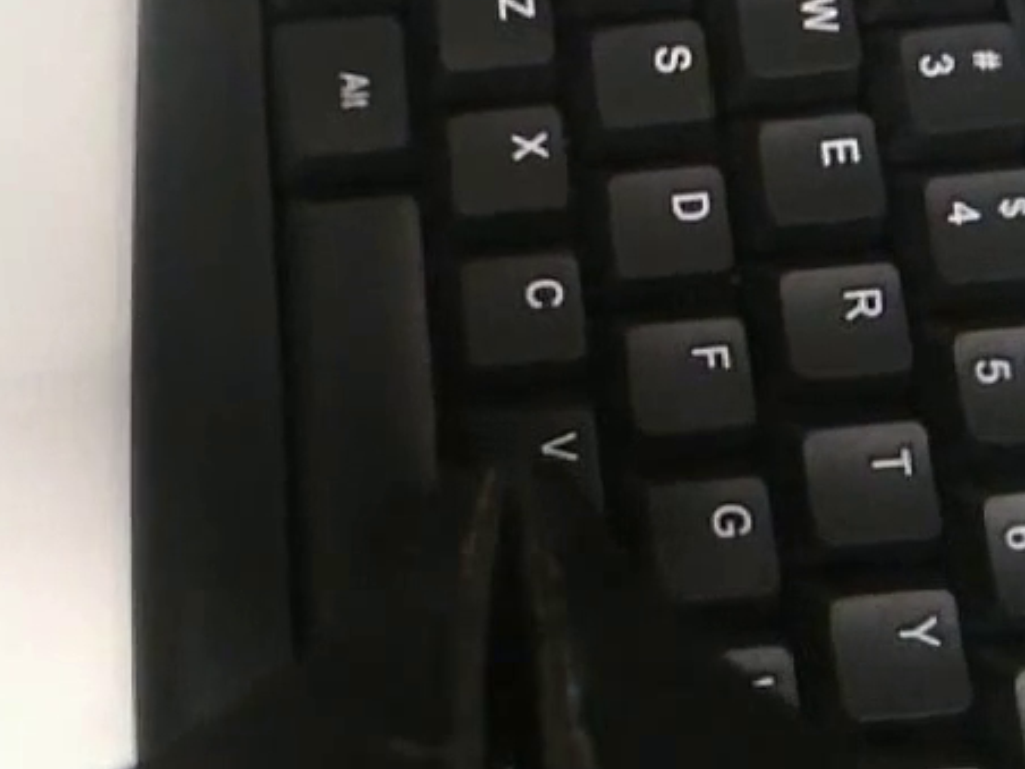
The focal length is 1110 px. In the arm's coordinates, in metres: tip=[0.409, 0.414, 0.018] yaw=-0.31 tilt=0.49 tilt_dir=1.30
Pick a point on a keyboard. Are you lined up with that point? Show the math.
Keyboard: pixel (717, 155)
Going straight down, the gripper lands at: (506, 596)
Error right in the image ~ 0.025 m
Error up in the image ~ 0.053 m
Image right, in the arm's axes = (cos(yaw), sin(yaw)) = (cos(-0.31), sin(-0.31)) = (0.952, -0.305)
Image up, in the arm's axes = (-sin(yaw), cos(yaw)) = (0.305, 0.952)
Move = error right * image right + error up * image up = 0.025 * (0.952, -0.305) + 0.053 * (0.305, 0.952) = (0.040, 0.043) m
New position = tip + move = (0.409, 0.414) + (0.040, 0.043) = (0.449, 0.457) m
Length of the move = sqrt(0.040**2 + 0.043**2) = 0.059 m
Lined up (within 0.02 m)? 0.059 >= 0.02, so no
